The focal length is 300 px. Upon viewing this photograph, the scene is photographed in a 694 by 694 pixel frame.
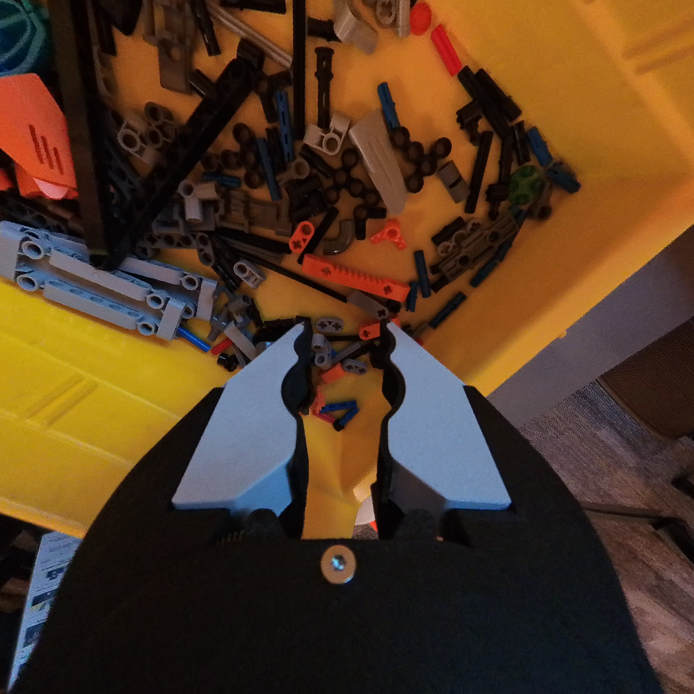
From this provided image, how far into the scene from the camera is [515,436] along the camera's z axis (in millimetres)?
77

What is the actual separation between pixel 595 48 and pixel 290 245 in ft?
0.39

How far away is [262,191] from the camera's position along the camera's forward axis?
0.464ft

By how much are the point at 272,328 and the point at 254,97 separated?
102 millimetres

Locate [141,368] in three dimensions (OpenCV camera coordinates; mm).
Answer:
(-102, 11, 150)

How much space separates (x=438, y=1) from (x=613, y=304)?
0.531 ft

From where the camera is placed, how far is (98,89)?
0.385ft

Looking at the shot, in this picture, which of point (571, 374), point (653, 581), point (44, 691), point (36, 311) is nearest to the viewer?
point (44, 691)

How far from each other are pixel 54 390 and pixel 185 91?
129 mm

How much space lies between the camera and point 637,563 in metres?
1.50

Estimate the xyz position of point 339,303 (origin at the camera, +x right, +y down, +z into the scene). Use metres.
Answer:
(-0.004, -0.023, 0.167)

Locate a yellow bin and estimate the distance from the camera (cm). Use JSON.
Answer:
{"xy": [574, 88], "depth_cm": 10.0}

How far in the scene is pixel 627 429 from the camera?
3.686 feet

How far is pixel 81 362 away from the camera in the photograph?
135 mm

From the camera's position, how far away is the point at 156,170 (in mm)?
126

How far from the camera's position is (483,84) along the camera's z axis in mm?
120

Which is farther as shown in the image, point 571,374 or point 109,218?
point 571,374

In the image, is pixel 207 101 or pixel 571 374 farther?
pixel 571 374
